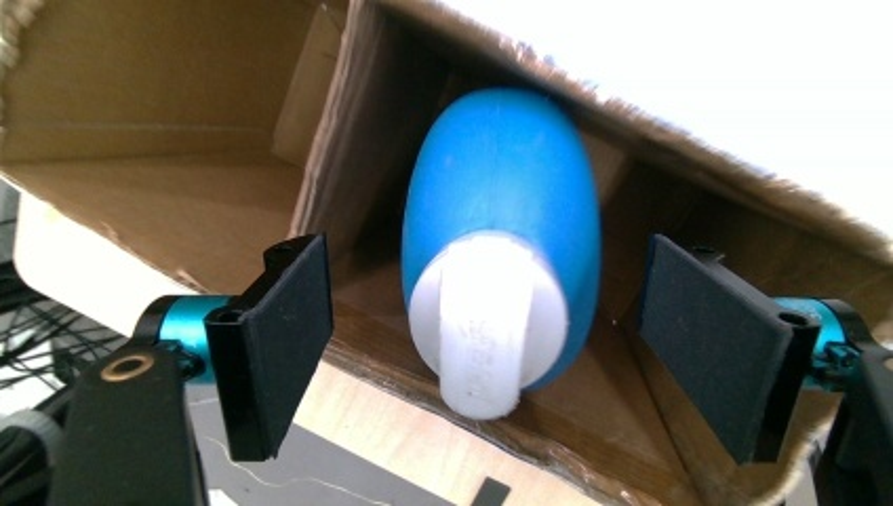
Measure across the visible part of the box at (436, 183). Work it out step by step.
True size ≈ 10.3 cm
Opposite edges: (341, 368), (510, 43)
Size in the image = √((510 - 341)² + (368 - 43)²) = 366 px
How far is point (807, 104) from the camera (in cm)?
23.9
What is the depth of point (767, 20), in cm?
23.3
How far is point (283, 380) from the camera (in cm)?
7.9
